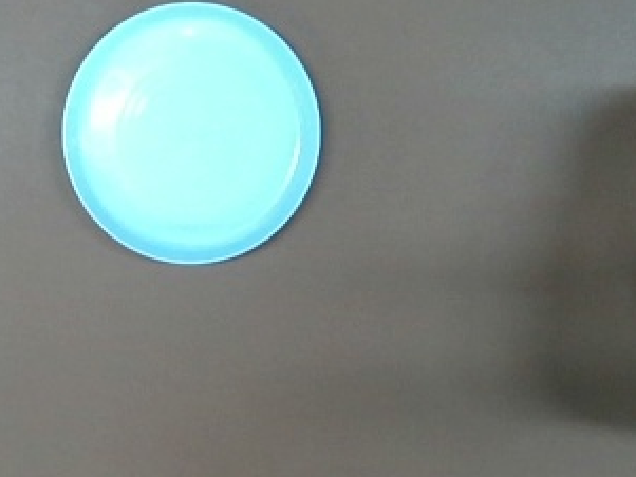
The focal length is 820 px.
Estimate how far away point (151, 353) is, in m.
0.635
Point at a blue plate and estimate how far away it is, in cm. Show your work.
Position in the image: (189, 131)
Opposite edges: (192, 3), (192, 262)
Size in the image = 262 - 3 = 259 px
Actual size ≈ 18.5 cm
Depth = focal length × actual size / size in the image = 820 × 18.5 / 259 = 58.6 cm
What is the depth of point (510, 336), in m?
0.625
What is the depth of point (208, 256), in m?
0.609
